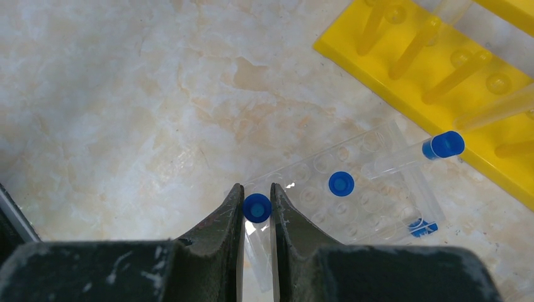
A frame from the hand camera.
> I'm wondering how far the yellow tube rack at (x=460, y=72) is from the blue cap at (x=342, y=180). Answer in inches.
~4.0 inches
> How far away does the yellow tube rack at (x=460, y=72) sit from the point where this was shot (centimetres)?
~16.1 centimetres
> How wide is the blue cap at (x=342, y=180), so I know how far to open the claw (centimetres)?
~1.2 centimetres
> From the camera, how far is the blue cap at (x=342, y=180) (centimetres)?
~13.7 centimetres
